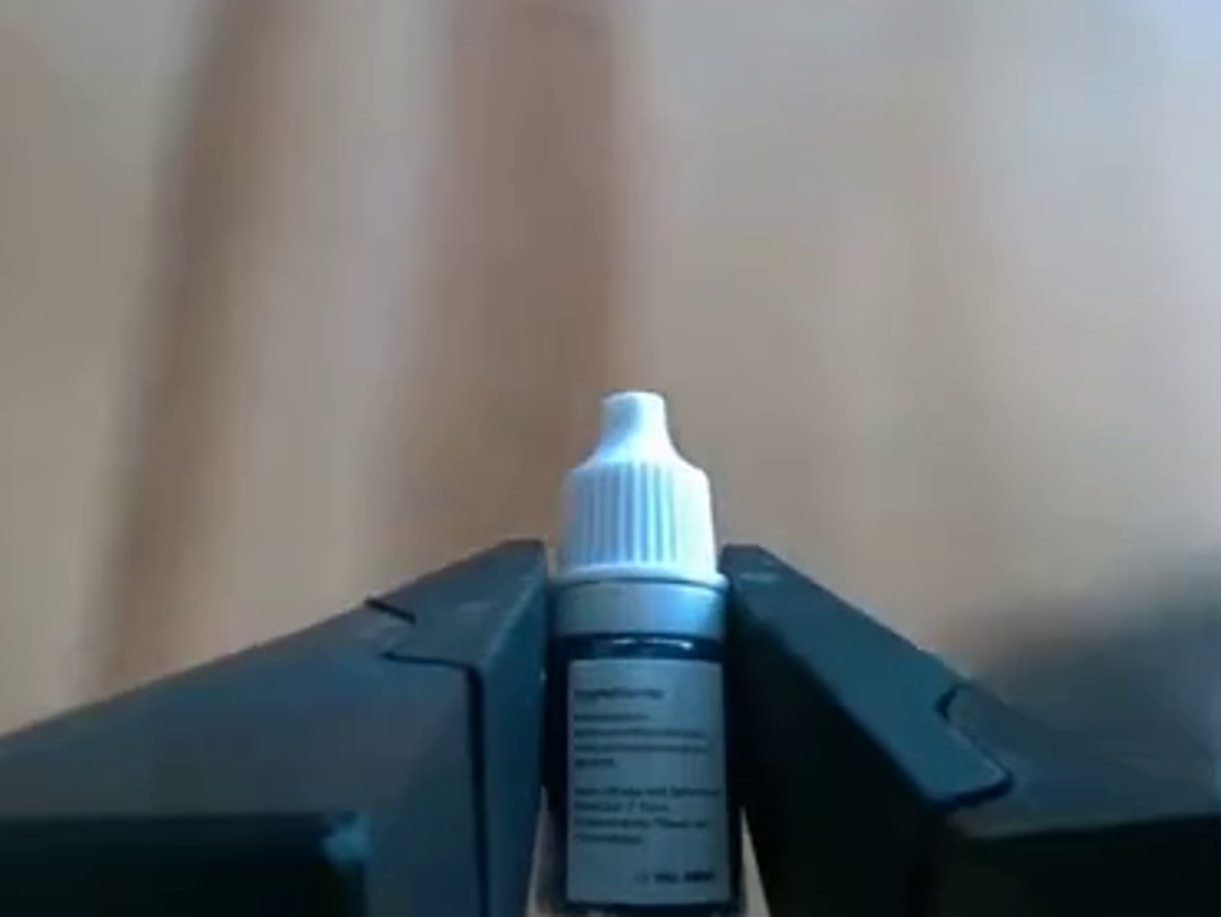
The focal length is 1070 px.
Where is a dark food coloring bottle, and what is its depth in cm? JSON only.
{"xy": [641, 852], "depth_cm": 8.1}
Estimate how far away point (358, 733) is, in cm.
6.0
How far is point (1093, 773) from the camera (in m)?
0.062
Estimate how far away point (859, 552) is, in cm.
19.4
